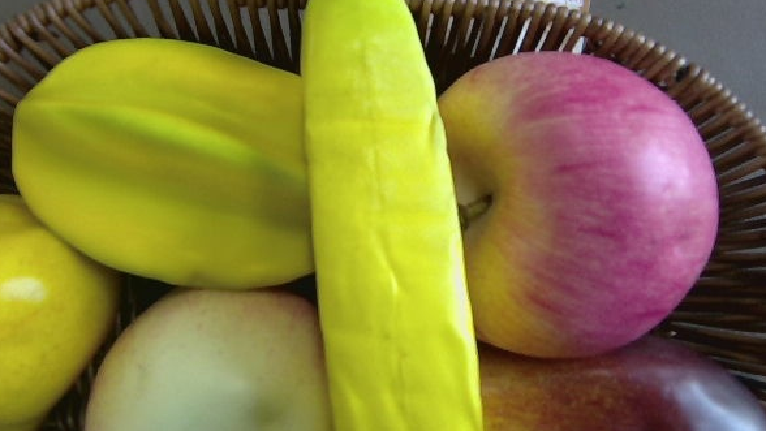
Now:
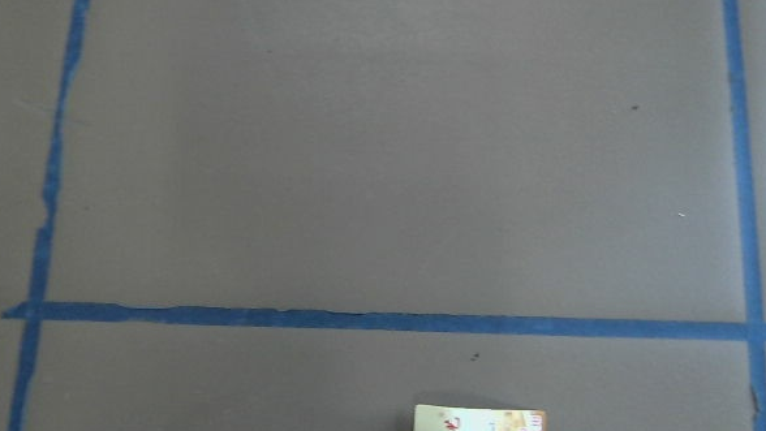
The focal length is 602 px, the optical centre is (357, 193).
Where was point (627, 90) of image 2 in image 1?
out of view
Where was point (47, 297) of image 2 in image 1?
out of view
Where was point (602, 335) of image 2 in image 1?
out of view
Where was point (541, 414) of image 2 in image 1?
out of view
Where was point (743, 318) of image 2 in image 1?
out of view
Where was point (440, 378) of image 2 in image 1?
out of view
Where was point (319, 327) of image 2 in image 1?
out of view
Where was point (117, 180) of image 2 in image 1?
out of view
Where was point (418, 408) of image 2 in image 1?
out of view
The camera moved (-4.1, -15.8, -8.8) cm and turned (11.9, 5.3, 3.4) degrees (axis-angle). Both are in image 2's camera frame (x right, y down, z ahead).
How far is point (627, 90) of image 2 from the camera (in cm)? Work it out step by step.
Match in image 1: out of view, so can't triangulate
Estimated depth ≈ 36.3 cm
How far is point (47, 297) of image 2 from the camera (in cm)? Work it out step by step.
Match in image 1: out of view, so can't triangulate
Estimated depth ≈ 33.1 cm
